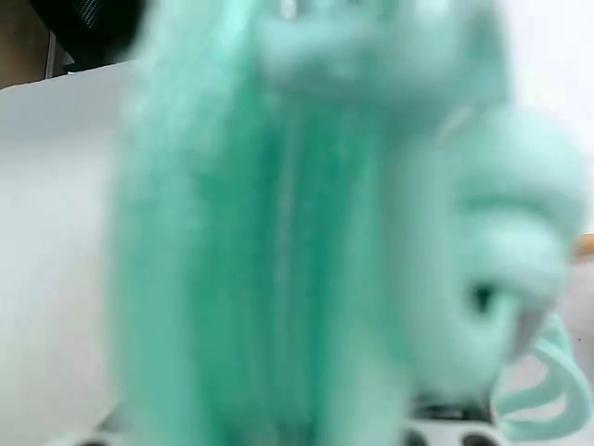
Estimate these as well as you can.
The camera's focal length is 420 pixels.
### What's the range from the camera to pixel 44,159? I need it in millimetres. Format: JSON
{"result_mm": 335}

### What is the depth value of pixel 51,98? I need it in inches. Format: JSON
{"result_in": 14.9}

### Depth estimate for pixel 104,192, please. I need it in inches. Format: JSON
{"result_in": 12.2}

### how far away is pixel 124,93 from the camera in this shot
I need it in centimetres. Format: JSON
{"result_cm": 34.2}

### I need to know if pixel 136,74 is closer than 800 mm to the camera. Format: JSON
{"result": true}

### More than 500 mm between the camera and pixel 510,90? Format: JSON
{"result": false}

